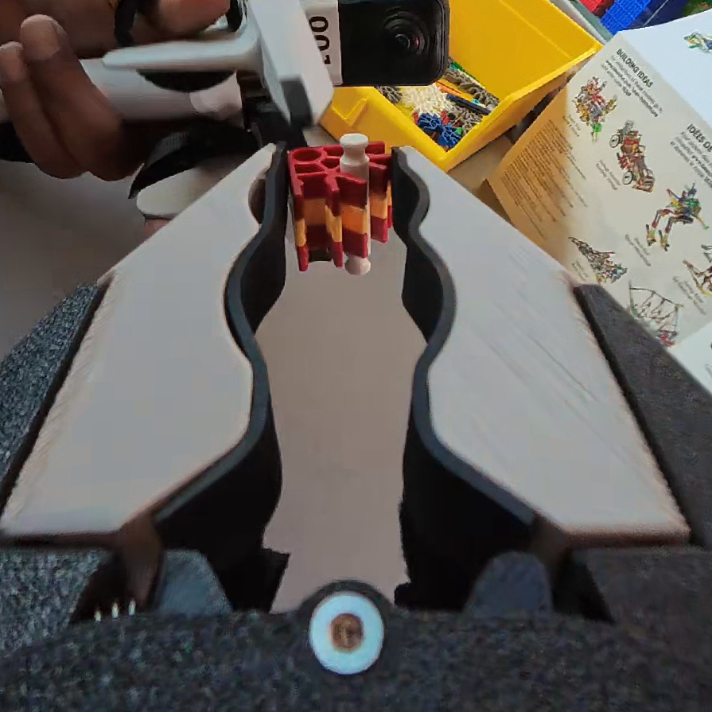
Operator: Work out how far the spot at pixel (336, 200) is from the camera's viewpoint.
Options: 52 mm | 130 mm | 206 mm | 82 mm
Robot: 130 mm
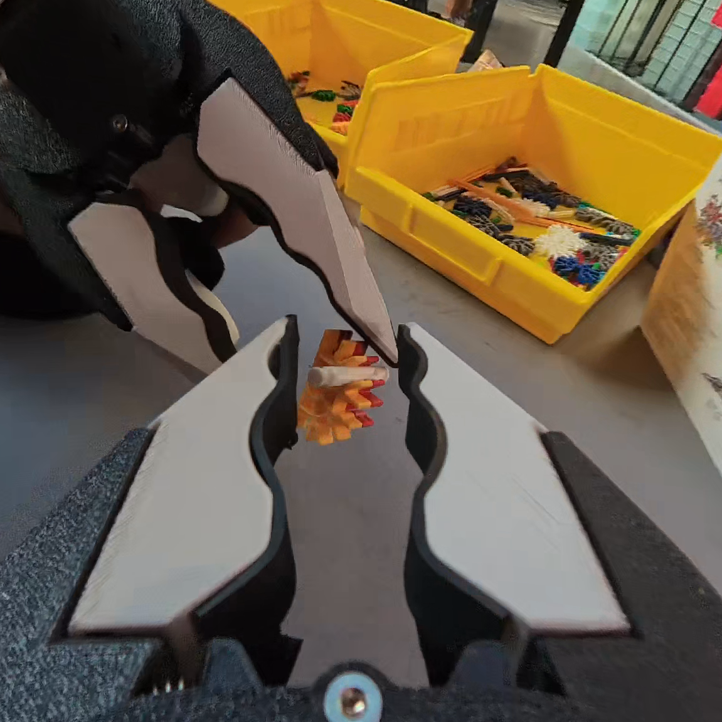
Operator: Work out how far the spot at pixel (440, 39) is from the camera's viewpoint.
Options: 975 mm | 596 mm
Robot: 596 mm
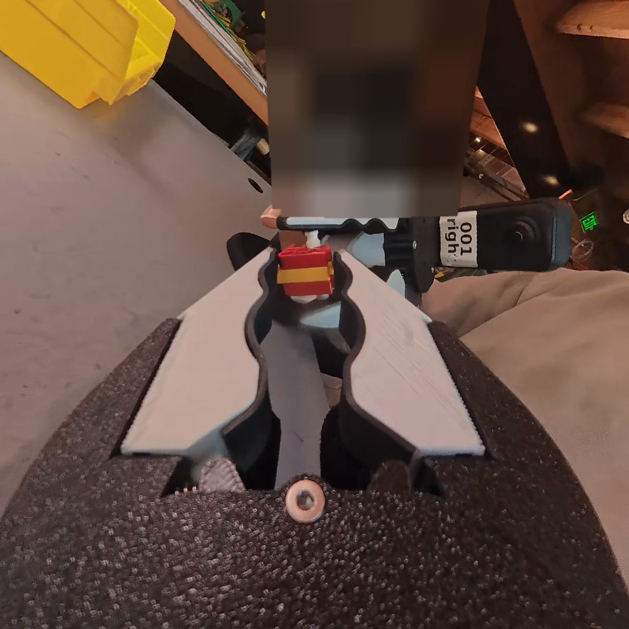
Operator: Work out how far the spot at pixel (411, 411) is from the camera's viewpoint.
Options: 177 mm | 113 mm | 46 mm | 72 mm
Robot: 72 mm
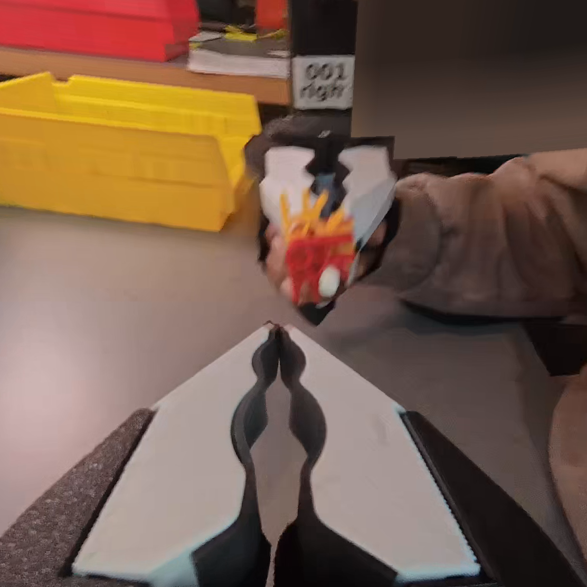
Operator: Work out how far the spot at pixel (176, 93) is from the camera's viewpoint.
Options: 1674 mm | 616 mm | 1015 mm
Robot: 616 mm
